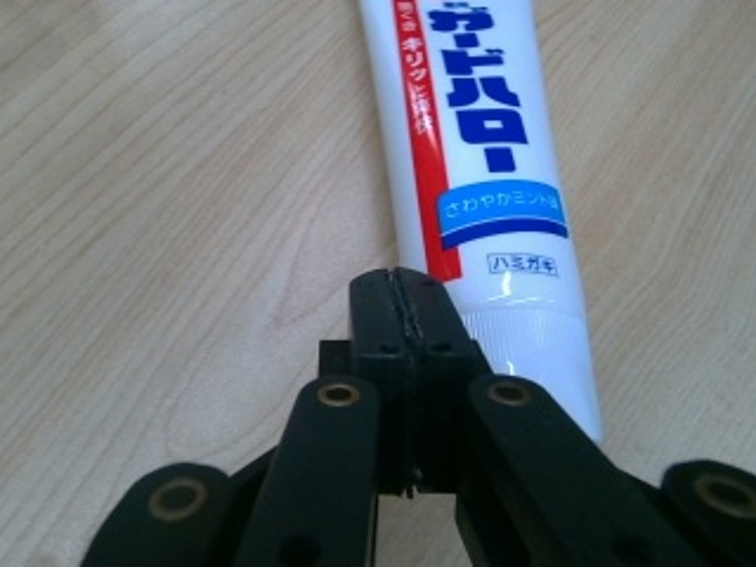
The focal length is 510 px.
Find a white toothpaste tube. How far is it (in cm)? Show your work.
Position in the image: (480, 178)
Edges: (398, 233), (564, 207)
Apparent size = √((564 - 398)² + (233 - 207)²) = 168 px
Physical size ≈ 3.9 cm
Distance from the camera = focal length × physical size / apparent size = 510 × 3.9 / 168 = 11.8 cm
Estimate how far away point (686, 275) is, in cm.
14.5
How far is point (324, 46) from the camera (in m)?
0.167
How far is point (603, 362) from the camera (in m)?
0.136
